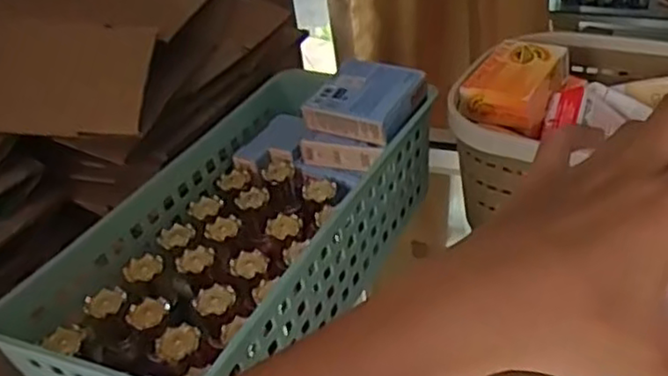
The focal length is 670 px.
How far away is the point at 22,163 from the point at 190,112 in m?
0.113

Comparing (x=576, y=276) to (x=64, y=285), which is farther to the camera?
(x=64, y=285)

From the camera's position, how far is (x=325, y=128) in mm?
469

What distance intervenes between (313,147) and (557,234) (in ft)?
0.904

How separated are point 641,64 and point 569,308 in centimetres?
33.4

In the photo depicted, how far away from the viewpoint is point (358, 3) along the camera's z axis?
1083mm

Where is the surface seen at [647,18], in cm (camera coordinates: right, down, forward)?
(78.9, -42.7, 162.5)

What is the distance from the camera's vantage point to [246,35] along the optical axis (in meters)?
0.557

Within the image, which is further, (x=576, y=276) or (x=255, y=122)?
(x=255, y=122)

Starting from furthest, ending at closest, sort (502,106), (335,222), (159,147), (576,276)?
(159,147)
(502,106)
(335,222)
(576,276)

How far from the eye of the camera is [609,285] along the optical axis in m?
0.203

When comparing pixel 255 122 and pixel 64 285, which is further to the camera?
pixel 255 122

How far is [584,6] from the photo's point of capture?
169.6 centimetres

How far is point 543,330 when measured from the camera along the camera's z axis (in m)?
0.199

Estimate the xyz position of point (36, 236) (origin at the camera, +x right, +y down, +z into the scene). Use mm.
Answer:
(-193, 34, 480)

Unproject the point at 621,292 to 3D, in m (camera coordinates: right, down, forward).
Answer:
(0.093, 0.034, 0.204)

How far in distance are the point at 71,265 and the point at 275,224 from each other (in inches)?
4.49

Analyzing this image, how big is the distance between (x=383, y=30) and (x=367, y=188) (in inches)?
29.33

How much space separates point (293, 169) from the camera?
478mm

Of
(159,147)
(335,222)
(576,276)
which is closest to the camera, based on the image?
(576,276)

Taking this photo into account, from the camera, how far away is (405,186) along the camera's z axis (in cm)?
47.2

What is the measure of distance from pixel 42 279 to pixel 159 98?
5.55 inches

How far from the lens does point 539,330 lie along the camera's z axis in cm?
19.8
